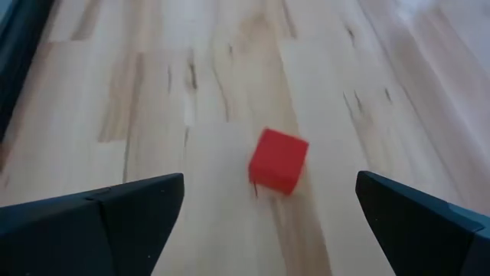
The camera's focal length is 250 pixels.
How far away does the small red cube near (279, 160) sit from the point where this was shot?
15.4 centimeters
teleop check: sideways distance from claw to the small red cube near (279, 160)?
Right: 0.9 centimeters
